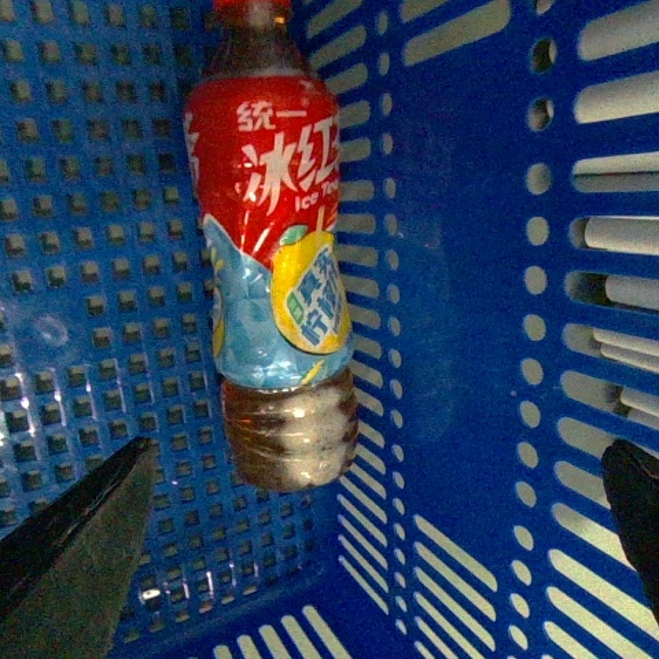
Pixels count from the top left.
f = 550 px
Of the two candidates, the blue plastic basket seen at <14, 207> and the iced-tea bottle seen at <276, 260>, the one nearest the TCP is the iced-tea bottle.
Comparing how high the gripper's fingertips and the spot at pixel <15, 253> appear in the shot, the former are lower.
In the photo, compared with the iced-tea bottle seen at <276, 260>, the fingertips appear lower.
